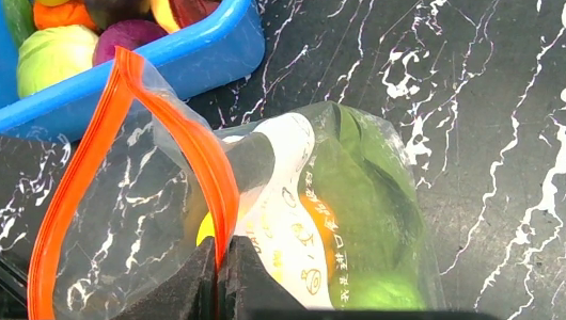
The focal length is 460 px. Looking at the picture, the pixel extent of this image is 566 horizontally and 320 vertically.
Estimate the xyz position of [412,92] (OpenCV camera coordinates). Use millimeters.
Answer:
(103, -54, 383)

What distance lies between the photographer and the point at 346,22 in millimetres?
416

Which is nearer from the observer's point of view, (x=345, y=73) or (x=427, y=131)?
(x=427, y=131)

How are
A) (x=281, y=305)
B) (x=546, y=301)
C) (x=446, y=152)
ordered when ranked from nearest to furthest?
1. (x=281, y=305)
2. (x=546, y=301)
3. (x=446, y=152)

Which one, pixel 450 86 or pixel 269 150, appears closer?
pixel 269 150

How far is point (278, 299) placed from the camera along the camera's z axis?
9.3 cm

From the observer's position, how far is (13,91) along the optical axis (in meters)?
0.451

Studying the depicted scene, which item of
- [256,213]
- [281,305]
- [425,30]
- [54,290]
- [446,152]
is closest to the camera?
[281,305]

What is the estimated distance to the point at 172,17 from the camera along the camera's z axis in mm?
437

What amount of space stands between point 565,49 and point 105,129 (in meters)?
0.332

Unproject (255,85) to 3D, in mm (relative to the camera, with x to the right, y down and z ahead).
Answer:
(-26, -67, 428)

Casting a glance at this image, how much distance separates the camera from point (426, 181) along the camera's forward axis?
14.32 inches

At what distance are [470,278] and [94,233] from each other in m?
0.264

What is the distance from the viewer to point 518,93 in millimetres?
359

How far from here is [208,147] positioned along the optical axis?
0.144 metres

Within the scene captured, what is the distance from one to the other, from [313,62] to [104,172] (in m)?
0.256

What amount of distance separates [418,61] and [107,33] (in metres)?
0.263

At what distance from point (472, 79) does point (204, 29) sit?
0.209 meters

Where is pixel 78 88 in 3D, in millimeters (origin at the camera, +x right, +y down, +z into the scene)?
(-149, -52, 330)

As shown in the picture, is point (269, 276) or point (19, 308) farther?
point (19, 308)

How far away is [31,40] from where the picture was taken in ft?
1.362

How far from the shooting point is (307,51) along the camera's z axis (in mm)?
421

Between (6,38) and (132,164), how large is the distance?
1.211 ft
